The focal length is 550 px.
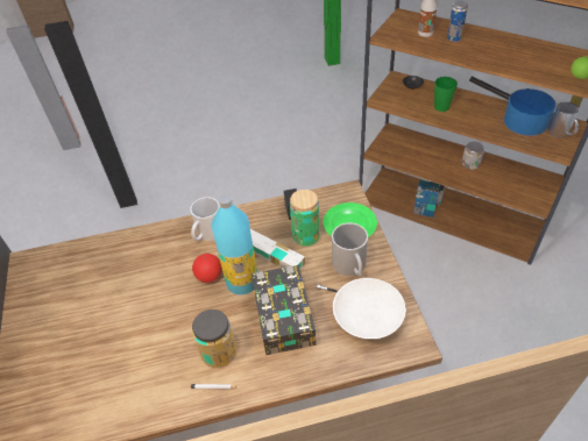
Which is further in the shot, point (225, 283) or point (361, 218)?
point (361, 218)

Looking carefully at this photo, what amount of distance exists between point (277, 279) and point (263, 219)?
29.0cm

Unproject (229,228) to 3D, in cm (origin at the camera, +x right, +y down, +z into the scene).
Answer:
(-14.6, 1.9, 126.1)

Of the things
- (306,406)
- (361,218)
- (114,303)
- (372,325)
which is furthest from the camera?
(306,406)

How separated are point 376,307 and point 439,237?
1.247 meters

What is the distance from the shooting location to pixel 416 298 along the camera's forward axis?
2315 mm

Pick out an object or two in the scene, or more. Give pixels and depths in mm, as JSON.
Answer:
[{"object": "mug", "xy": [204, 223], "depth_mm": 1519}, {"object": "box", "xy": [276, 251], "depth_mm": 1484}, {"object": "plate", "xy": [349, 215], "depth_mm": 1601}, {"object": "bottle", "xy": [234, 246], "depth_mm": 1293}]

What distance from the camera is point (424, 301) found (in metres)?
2.301

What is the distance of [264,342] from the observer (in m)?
1.270

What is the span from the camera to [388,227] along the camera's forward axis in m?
2.593

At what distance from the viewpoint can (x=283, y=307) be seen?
131.6cm

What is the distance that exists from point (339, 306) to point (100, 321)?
608 millimetres

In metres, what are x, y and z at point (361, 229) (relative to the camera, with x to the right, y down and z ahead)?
(0.176, 0.024, 1.435)

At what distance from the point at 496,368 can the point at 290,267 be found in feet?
2.550

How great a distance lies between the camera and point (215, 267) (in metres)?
1.431

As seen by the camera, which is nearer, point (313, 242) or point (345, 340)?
point (345, 340)

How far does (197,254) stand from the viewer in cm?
154.0

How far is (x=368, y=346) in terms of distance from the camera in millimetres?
1315
